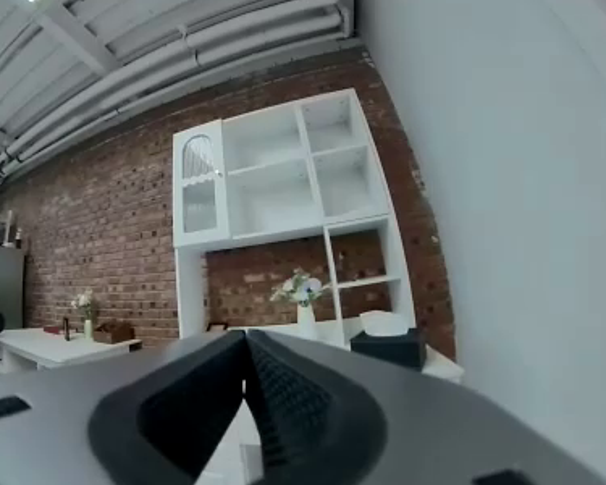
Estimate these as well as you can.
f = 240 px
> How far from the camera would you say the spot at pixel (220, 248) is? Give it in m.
1.246
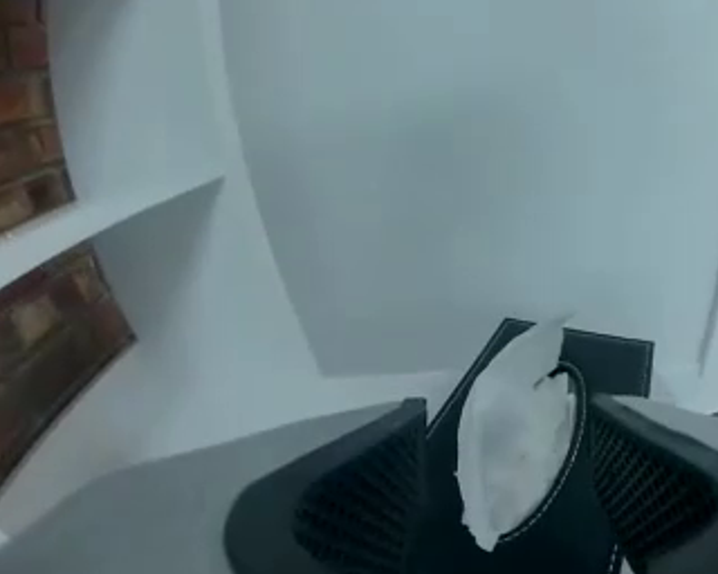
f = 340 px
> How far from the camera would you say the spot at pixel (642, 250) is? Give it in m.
0.490
